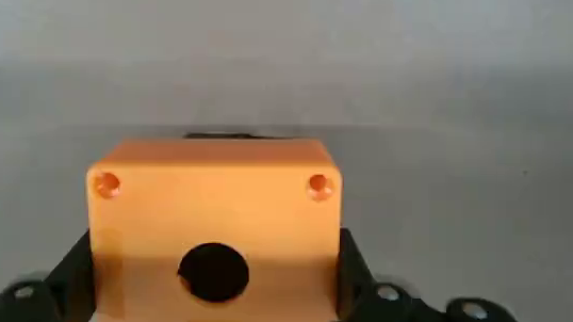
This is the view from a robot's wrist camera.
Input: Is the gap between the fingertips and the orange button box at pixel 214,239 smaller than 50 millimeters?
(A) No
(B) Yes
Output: (B) Yes
